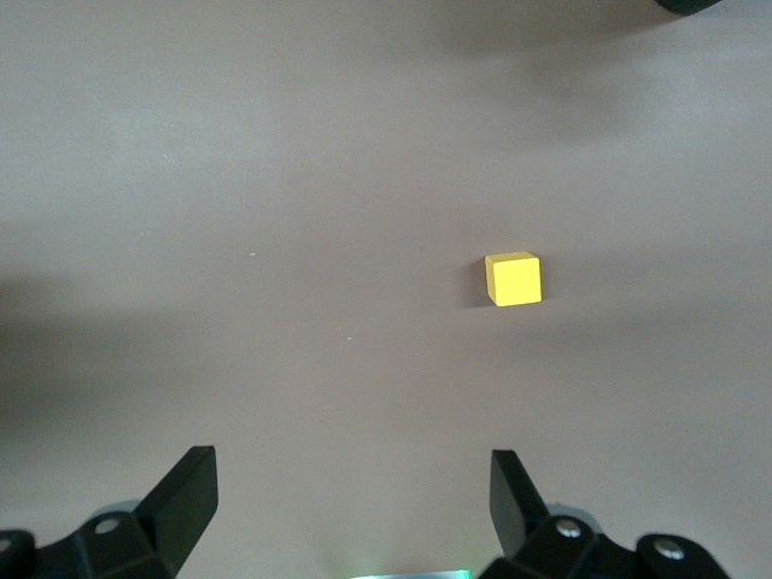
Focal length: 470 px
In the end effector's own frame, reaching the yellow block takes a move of 0.146 m right, 0.039 m up and 0.339 m forward.
